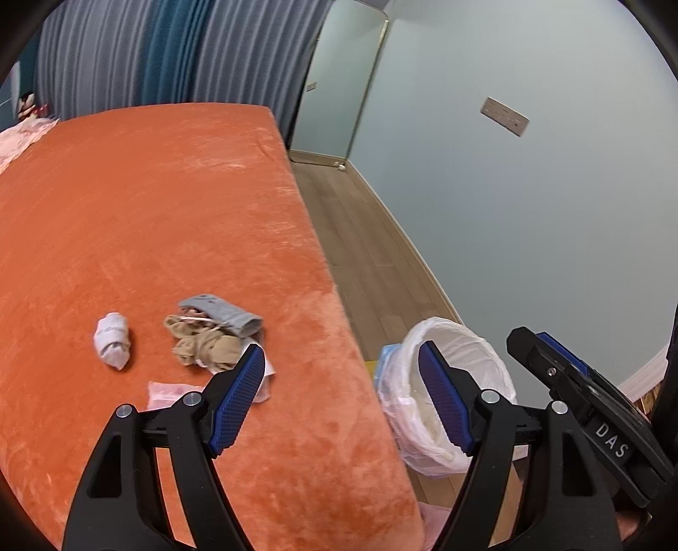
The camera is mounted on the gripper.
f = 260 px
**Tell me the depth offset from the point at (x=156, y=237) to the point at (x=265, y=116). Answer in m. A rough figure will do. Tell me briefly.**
0.65m farther.

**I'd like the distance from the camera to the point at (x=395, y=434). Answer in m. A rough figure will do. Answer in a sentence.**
Its depth is about 0.30m.

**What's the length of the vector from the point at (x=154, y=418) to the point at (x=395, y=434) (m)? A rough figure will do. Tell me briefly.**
About 0.32m, straight-line.

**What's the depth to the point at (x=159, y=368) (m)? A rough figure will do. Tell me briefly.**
Maybe 0.25m.

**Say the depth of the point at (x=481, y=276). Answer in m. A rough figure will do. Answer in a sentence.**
It's 1.02m away.

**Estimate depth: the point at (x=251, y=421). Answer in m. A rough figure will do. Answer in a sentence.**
I'd estimate 0.25m.

